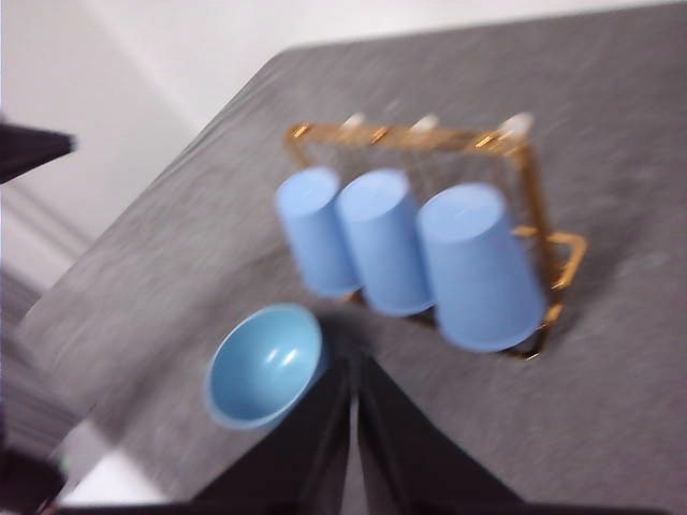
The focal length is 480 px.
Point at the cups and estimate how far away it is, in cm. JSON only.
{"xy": [477, 281], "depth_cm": 32.4}
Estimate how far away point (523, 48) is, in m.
0.663
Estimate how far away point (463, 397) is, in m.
0.395
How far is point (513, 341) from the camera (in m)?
0.353
